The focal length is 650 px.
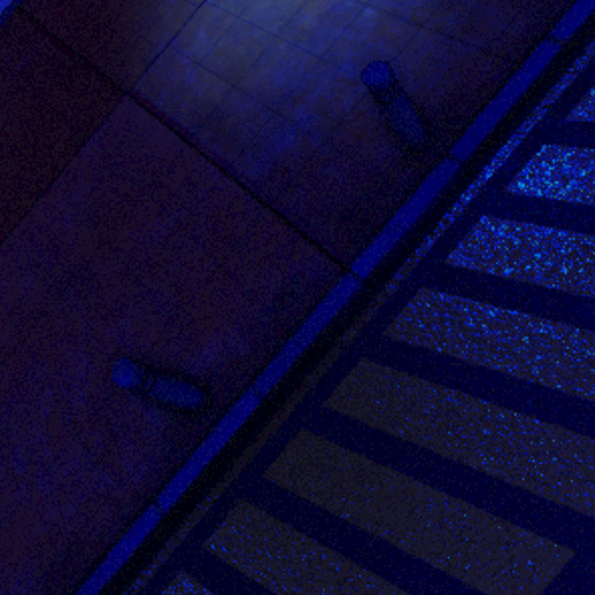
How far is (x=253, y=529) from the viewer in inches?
214

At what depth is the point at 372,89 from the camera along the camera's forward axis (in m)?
4.74

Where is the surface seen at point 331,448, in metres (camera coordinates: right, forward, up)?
(0.21, 5.38, -1.10)

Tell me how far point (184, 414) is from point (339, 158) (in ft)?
8.66

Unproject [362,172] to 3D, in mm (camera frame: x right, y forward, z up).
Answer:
(546, 5738, 1120)

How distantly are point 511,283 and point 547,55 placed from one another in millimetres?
1889

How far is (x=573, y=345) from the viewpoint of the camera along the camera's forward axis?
491cm

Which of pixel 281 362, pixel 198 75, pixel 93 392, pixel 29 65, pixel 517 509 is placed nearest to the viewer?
pixel 517 509

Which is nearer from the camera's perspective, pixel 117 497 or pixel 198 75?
pixel 117 497

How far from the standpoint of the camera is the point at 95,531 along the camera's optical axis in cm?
579

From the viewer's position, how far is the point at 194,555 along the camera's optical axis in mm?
5579

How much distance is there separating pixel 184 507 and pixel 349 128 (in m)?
3.59

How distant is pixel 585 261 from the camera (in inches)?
198

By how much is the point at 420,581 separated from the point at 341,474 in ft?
2.66

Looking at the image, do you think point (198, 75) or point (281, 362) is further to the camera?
point (198, 75)

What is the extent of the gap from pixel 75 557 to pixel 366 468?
8.66 ft

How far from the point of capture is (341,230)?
5.65 meters

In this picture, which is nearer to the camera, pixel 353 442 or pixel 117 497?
pixel 353 442

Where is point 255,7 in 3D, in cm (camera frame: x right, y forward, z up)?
(-46, 695, 332)

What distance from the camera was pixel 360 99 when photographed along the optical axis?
5973 millimetres

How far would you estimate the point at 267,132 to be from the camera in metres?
6.32

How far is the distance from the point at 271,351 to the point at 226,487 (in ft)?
3.75

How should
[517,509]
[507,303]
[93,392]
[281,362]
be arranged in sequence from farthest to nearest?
[93,392] → [281,362] → [507,303] → [517,509]
